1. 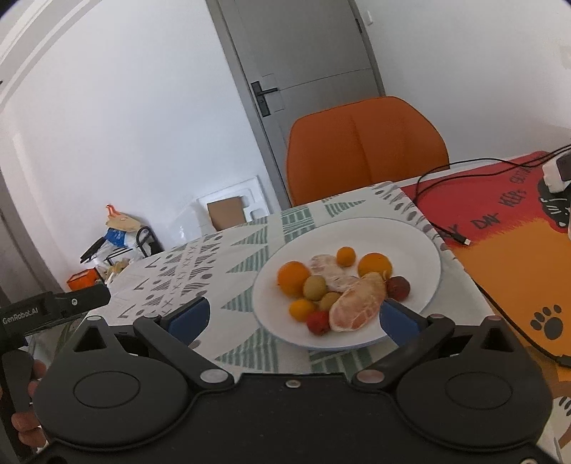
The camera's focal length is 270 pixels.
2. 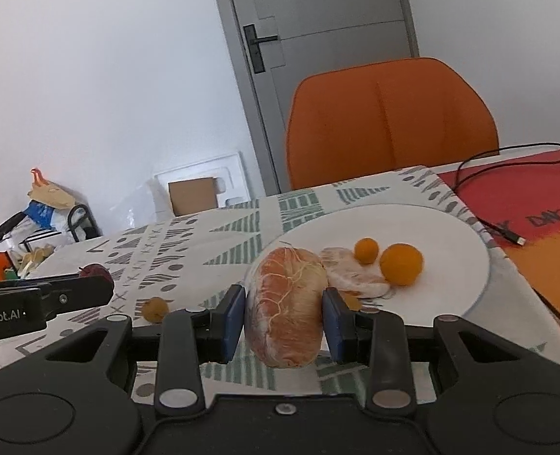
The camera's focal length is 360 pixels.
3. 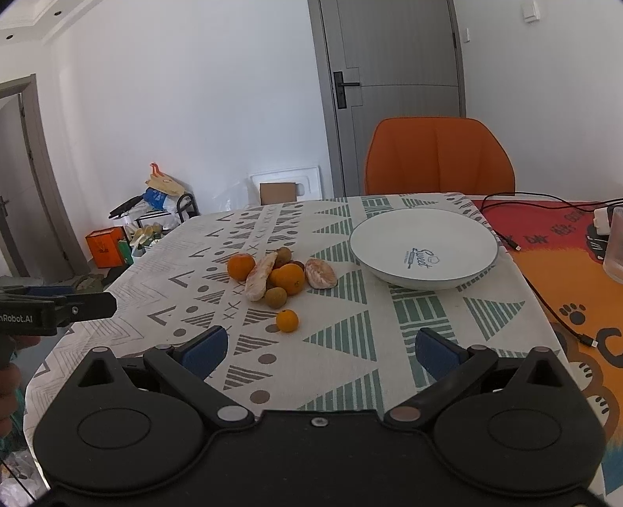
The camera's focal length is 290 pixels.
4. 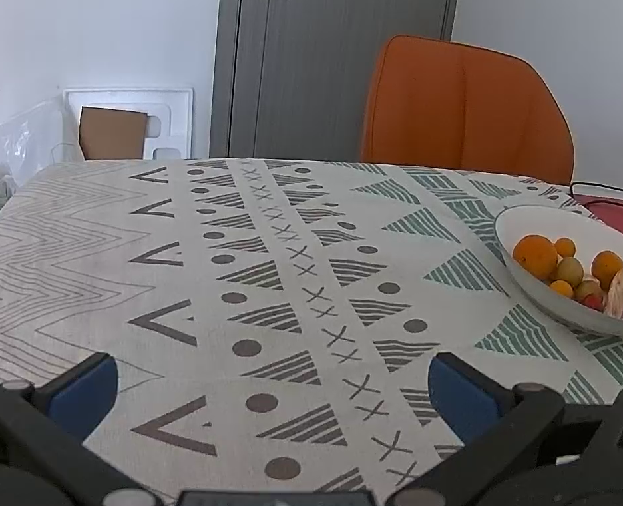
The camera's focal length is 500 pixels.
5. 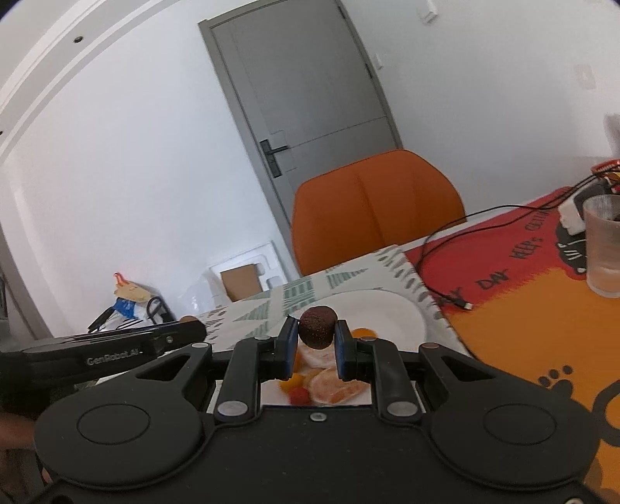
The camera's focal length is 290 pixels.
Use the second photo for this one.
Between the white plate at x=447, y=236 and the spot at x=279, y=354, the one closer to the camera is the spot at x=279, y=354.
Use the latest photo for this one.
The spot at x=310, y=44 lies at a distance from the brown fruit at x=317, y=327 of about 1.825 m.
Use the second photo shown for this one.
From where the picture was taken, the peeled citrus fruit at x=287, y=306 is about 0.124 m away.
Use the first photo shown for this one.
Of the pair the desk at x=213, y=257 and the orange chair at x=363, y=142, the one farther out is the orange chair.
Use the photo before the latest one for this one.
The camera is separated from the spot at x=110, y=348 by 0.286 m.
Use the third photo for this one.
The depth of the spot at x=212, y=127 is 1.744 m.
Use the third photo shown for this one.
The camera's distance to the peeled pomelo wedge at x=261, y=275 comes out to 0.384 m.
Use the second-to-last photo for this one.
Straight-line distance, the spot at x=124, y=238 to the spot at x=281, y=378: 0.197 m.
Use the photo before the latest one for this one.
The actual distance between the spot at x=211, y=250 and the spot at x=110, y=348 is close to 0.137 m.
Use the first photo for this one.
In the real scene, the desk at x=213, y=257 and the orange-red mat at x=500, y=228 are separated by 0.472 m, point to point.
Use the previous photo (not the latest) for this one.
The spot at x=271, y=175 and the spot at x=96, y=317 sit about 0.297 m from each other.
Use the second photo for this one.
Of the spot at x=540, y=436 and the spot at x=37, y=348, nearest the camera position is the spot at x=540, y=436.
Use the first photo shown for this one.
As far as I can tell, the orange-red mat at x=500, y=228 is 0.291 m from the camera.
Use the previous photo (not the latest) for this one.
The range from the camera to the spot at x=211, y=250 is 0.400 m.
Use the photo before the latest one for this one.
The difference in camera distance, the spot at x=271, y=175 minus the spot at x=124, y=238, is 0.155 m.
